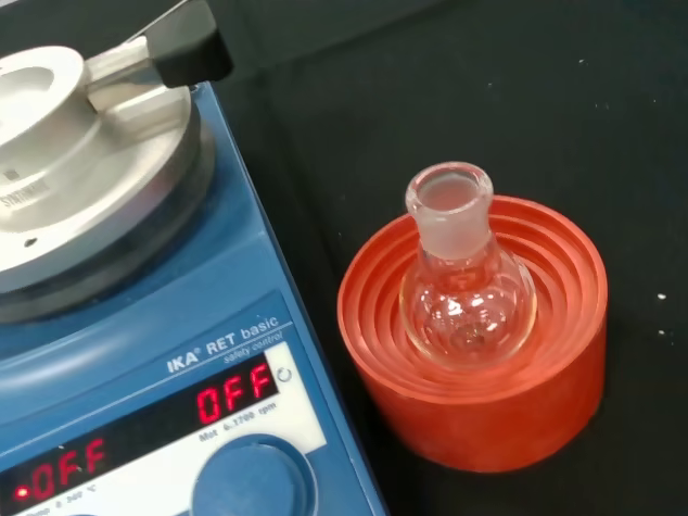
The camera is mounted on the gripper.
**What's the range from the camera to the blue hotplate stirrer at column 149, row 355?**
0.242 m

**Distance of the spot at column 265, row 499 from the lens?**
0.202 m

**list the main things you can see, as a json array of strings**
["clear round-bottom flask", "red ribbed stand", "blue hotplate stirrer", "metal piece with a black-ended handle", "black table surface"]

**If I'm looking through this camera, how far away is the red ribbed stand at column 474, row 400?**
0.205 m

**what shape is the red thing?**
it's a short round cylinder with ring-shaped steps going down into the middle.

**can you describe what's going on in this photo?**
a small clear round-bottom flask sits on a red ribbed stand on a black surface. to its left is a blue ika ret basic hotplate stirrer with a metal piece on top, and both of its displays read off.

